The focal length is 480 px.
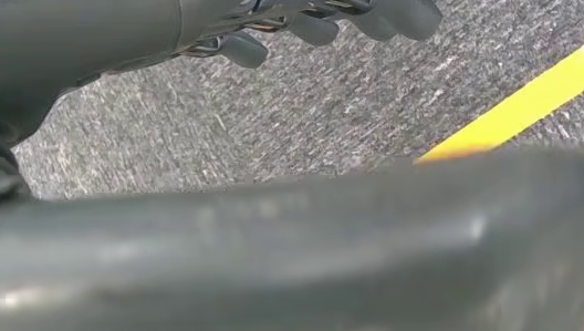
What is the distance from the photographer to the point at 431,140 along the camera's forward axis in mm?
514

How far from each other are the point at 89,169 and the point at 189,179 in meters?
0.172

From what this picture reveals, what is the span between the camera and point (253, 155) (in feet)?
1.984

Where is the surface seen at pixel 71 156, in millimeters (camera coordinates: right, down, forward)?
(-321, -14, 726)

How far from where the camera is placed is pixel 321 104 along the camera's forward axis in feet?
1.852

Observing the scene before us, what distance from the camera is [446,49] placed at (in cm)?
50.1

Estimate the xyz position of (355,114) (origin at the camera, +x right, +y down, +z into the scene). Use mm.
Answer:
(75, -59, 548)

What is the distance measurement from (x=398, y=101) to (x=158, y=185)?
0.344 meters

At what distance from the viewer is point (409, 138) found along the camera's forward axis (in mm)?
524

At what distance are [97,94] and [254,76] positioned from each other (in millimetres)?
251

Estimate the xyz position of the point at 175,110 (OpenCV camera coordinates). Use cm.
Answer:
(-15.3, -7.4, 64.8)

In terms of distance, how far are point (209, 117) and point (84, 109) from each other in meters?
0.210

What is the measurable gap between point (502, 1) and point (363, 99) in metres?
0.181

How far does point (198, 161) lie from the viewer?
63.7 centimetres

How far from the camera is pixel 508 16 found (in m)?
0.473

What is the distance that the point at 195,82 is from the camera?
2.076 feet

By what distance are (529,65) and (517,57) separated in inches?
0.61

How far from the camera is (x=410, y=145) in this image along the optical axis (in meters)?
0.524
